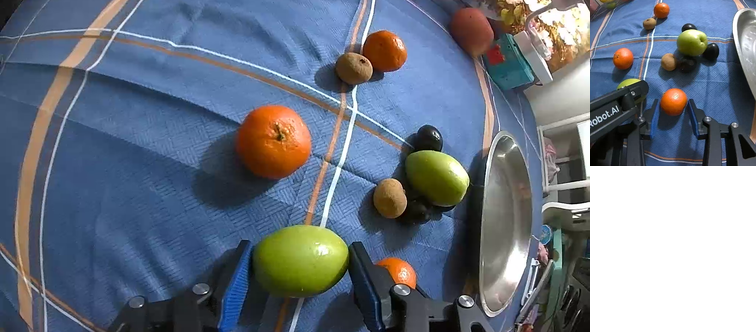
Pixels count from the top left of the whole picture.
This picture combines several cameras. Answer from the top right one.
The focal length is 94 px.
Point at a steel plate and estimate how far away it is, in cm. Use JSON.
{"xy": [748, 37], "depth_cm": 12.8}
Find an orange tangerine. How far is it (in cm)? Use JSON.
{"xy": [673, 101], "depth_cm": 10.5}
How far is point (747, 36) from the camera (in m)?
0.13
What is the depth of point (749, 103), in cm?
10.8
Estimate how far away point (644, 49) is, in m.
0.16
